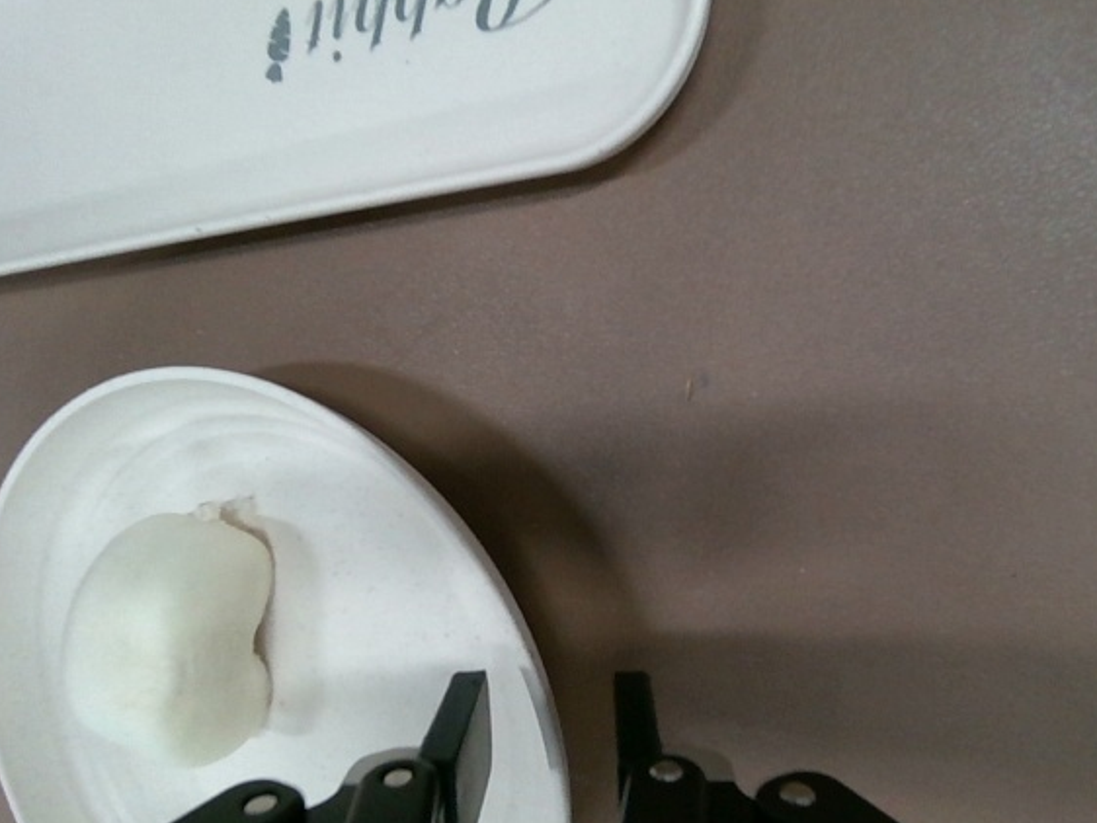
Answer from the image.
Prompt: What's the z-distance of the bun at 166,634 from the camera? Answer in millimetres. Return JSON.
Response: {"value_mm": 182}

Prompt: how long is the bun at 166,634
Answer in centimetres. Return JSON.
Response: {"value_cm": 6.2}

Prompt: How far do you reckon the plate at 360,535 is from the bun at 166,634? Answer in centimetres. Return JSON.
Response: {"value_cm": 5.1}

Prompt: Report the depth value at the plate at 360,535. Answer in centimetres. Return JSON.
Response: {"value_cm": 19.5}

